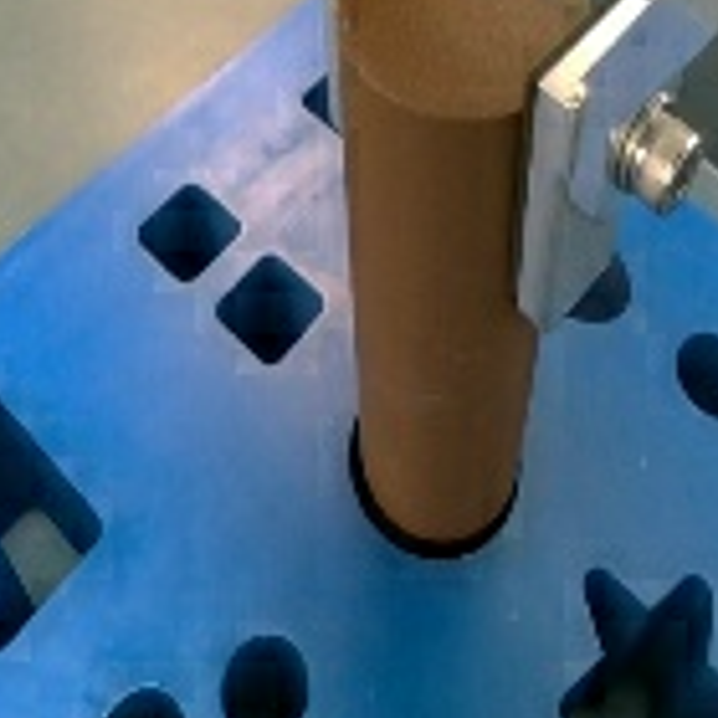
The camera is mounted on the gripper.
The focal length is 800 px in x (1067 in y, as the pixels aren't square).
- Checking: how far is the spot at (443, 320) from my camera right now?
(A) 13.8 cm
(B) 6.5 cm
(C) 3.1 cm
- (A)
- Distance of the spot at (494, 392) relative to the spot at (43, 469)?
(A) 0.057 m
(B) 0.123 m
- (B)
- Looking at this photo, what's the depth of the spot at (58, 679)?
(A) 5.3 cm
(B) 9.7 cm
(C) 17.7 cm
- (C)
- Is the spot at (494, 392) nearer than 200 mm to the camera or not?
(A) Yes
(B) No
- (A)
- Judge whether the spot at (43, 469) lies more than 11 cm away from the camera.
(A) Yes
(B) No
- (A)
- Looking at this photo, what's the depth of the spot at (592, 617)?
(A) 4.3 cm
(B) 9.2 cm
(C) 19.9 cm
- (C)
